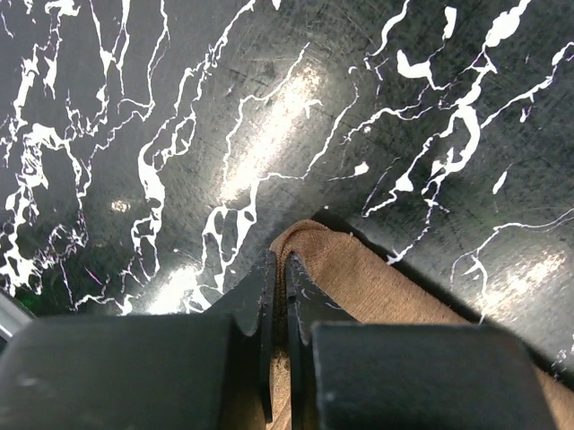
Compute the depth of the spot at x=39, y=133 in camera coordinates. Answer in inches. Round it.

The spot at x=39, y=133 sits 9 in from the camera.

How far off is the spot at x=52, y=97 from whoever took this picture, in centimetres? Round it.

Relative to the camera, the spot at x=52, y=97 sits at a depth of 21 cm.

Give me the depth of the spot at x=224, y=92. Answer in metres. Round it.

Seen from the camera, the spot at x=224, y=92 lies at a depth of 0.17 m.

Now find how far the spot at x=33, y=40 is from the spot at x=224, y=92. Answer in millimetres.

The distance from the spot at x=224, y=92 to the spot at x=33, y=40 is 125 mm.

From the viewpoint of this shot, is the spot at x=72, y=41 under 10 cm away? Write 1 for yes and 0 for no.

0

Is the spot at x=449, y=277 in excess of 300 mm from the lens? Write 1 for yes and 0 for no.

0

